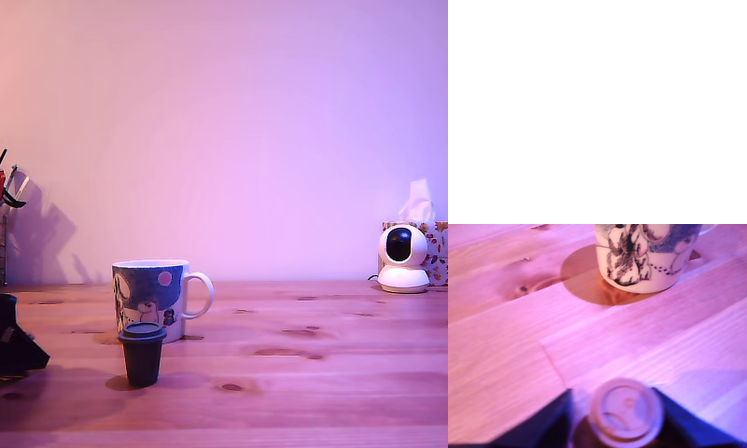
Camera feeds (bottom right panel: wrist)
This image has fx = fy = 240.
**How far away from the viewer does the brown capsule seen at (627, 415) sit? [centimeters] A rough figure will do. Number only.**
10

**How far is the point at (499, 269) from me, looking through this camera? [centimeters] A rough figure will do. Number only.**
21

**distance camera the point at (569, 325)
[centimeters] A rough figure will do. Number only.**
17

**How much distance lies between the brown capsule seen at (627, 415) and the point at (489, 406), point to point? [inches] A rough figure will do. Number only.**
3

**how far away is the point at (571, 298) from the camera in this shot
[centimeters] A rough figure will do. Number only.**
19

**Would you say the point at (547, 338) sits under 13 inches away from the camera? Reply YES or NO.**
YES

